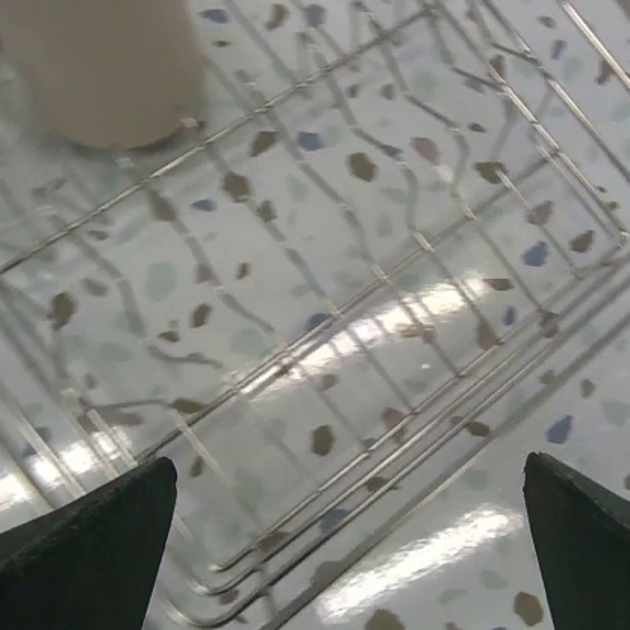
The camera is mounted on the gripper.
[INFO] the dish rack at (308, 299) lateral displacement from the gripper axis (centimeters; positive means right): -3.1
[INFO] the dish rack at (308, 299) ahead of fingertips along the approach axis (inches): 6.3
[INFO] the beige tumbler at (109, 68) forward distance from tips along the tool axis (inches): 6.2
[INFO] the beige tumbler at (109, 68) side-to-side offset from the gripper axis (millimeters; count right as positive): -97
